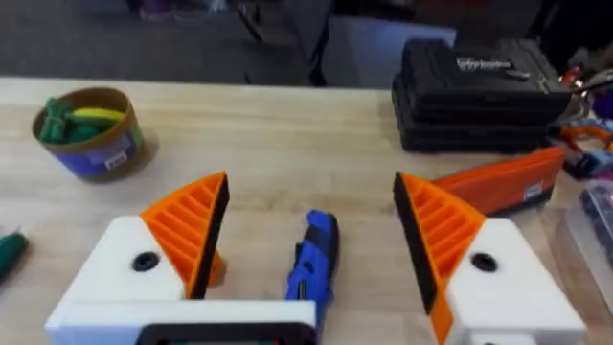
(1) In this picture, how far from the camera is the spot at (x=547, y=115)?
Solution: That's 0.533 meters.
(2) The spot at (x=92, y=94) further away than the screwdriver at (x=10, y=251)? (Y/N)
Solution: Y
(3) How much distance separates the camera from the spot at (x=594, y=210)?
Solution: Approximately 0.445 meters.
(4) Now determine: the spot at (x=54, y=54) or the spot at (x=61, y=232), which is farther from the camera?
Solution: The spot at (x=54, y=54) is the farther one.
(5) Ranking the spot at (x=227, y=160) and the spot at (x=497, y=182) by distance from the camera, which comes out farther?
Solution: the spot at (x=227, y=160)
